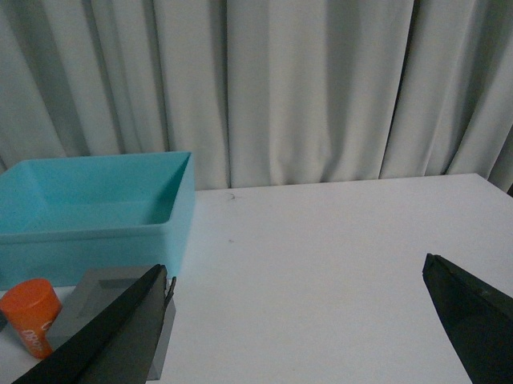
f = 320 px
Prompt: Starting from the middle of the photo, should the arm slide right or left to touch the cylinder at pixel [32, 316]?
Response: Left

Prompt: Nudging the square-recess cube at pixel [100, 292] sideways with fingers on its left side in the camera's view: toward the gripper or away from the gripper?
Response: Toward the gripper

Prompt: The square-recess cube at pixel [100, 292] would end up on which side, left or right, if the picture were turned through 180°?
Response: Right

